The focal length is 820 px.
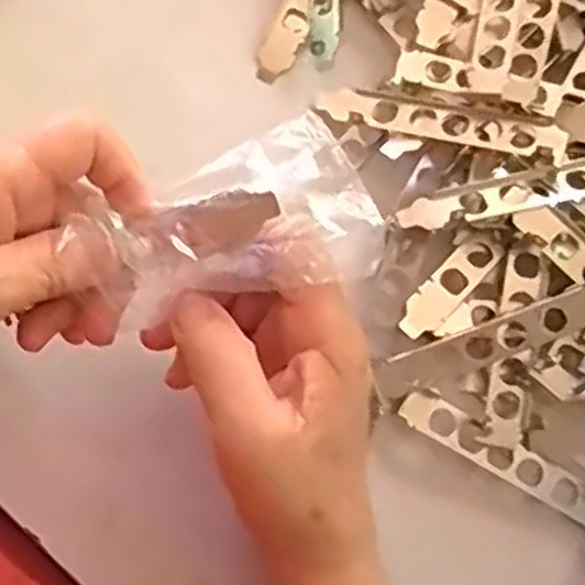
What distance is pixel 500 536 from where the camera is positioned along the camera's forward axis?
0.40 m

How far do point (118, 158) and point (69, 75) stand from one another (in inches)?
5.33

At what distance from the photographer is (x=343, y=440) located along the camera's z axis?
31.4 cm

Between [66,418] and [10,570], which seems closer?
[10,570]

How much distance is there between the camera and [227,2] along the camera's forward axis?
42.4 cm

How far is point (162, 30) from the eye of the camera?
42.1 cm

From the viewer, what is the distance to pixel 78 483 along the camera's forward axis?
382mm

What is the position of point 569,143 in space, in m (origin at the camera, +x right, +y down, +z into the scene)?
(0.133, -0.073, 0.408)

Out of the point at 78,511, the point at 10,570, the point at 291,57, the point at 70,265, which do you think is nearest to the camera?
the point at 70,265

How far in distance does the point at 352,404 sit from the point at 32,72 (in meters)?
0.24

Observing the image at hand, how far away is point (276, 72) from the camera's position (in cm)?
42.1

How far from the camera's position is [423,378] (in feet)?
1.29

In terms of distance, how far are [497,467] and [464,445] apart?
1.9 centimetres

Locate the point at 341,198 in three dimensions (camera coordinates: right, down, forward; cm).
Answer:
(1.9, -3.6, 31.8)

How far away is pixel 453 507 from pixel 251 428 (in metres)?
0.15

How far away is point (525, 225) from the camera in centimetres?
39.0

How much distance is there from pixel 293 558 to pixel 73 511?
122 millimetres

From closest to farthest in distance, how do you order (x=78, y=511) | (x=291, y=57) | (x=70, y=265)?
(x=70, y=265)
(x=78, y=511)
(x=291, y=57)

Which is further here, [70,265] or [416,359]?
[416,359]

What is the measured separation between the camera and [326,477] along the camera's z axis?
1.013ft

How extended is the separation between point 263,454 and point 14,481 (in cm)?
15.0

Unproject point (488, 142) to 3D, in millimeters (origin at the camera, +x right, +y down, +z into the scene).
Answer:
(94, -72, 400)
